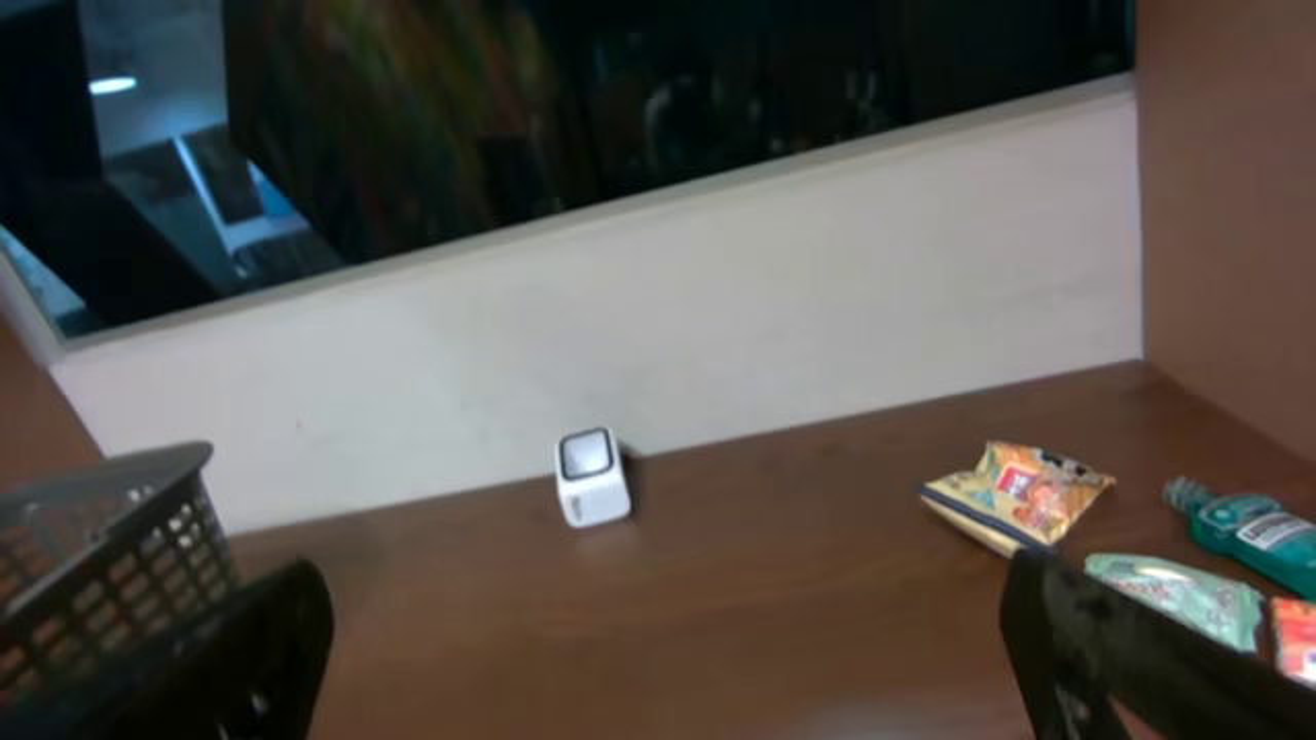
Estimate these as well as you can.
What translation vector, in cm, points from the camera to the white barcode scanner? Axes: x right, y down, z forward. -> (-8.0, 16.5, 87.9)
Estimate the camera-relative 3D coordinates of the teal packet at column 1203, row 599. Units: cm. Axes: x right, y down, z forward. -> (44.3, 18.6, 53.0)
